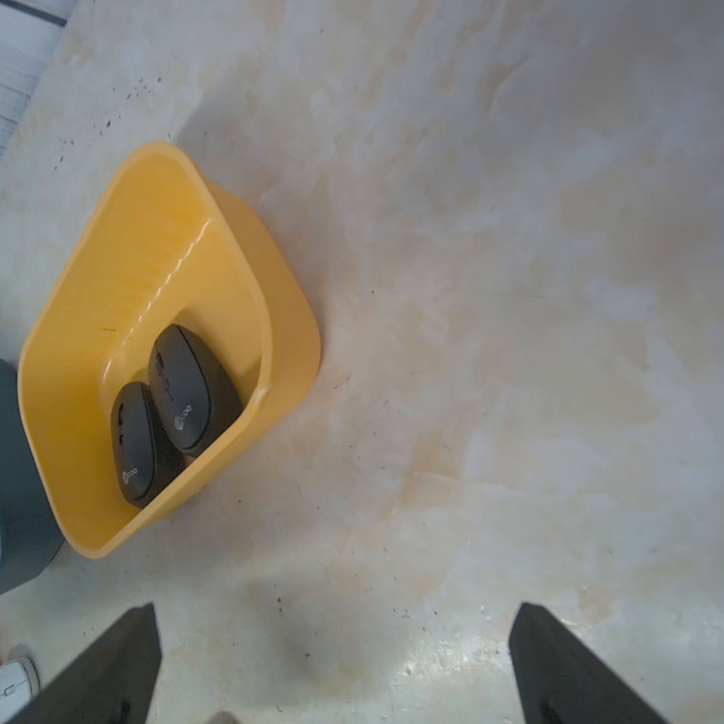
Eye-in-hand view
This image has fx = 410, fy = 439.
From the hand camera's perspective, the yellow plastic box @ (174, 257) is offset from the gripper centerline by 2.8 cm up.
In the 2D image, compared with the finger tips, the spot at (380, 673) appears lower.
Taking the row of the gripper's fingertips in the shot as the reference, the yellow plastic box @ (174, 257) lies above it.
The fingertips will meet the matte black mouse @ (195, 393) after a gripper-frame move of 9.3 cm left, 3.7 cm down and 16.5 cm forward.
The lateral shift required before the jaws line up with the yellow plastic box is 12.2 cm left.
